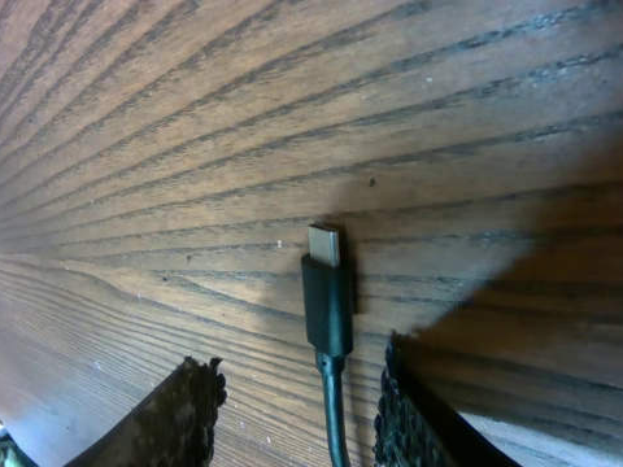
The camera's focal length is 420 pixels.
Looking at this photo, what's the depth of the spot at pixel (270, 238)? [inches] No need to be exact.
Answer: Maybe 4 in.
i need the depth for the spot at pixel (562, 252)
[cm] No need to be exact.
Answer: It's 7 cm away.
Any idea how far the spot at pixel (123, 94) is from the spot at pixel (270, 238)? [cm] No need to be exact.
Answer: About 6 cm, straight-line.
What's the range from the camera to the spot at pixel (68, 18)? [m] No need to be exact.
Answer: Roughly 0.11 m.
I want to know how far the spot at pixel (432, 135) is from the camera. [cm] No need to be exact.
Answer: Its depth is about 7 cm.
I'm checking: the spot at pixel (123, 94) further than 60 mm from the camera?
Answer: yes
